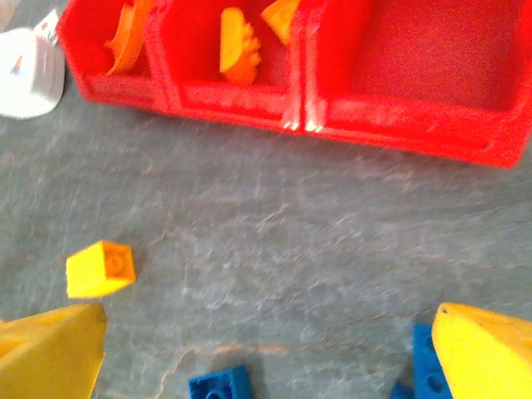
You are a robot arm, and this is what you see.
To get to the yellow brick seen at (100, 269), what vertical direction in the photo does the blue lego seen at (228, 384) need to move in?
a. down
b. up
b
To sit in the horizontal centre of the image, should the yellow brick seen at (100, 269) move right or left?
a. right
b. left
a
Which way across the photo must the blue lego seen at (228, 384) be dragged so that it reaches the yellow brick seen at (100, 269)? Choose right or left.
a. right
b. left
b
